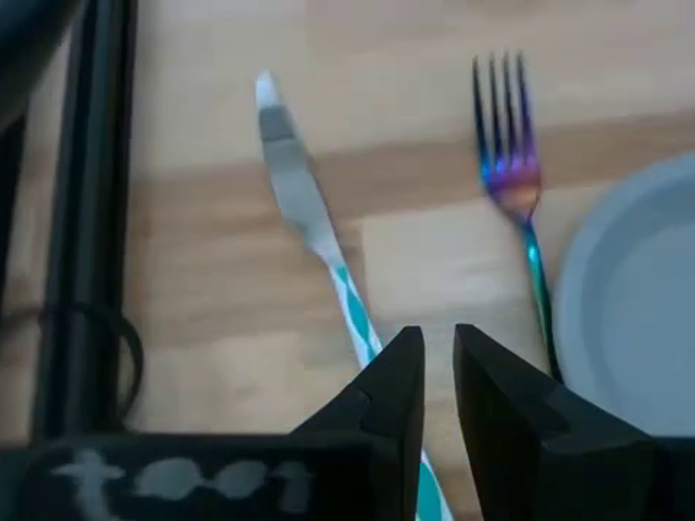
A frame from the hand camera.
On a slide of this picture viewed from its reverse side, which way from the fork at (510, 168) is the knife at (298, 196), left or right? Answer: right
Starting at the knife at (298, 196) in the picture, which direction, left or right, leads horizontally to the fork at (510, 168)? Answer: right
